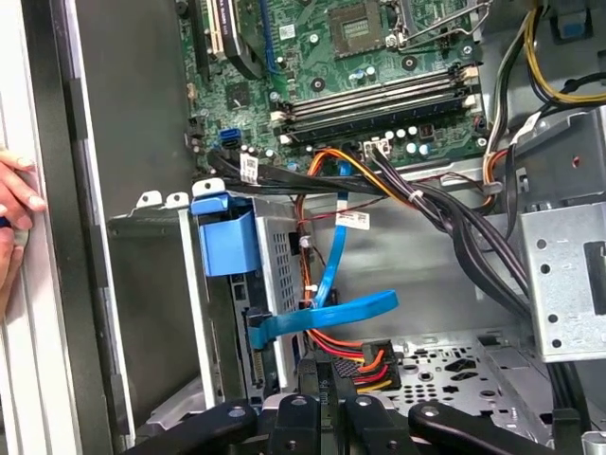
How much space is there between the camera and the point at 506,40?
0.958 ft

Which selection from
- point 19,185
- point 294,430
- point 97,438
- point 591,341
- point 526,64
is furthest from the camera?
point 19,185

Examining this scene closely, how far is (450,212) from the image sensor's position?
23.5 centimetres

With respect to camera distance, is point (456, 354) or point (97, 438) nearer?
point (97, 438)

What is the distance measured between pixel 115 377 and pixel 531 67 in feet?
1.065

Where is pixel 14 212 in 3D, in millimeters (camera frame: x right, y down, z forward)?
(-296, -21, 383)

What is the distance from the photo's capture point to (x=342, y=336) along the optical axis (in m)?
0.336

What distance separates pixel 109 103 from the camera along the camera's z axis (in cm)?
21.9

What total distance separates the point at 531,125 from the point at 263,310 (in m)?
0.181

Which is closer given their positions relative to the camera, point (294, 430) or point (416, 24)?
point (294, 430)

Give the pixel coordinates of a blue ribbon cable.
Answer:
(329,311)

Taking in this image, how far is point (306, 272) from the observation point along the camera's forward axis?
264 mm

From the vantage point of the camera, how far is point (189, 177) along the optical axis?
0.326 m

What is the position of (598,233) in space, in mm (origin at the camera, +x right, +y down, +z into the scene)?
(117, 0, 146)

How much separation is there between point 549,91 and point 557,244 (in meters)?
0.158

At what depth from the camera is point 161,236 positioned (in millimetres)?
278

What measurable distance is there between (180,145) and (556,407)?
30.6 cm

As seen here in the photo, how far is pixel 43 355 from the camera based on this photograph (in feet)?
1.343
